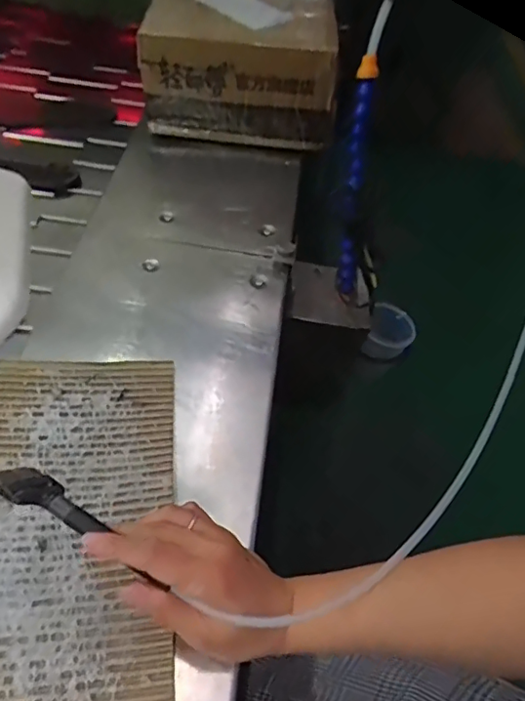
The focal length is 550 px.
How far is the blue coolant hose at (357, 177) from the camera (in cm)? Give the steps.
Edges: (366, 54), (343, 298)
Physical size ≈ 26.1 cm
Size in pixels = √((366 − 343)² + (298 − 54)²) = 245 px
Depth = focal length × physical size ÷ size in pixels = 550 × 26.1 ÷ 245 = 58.6 cm
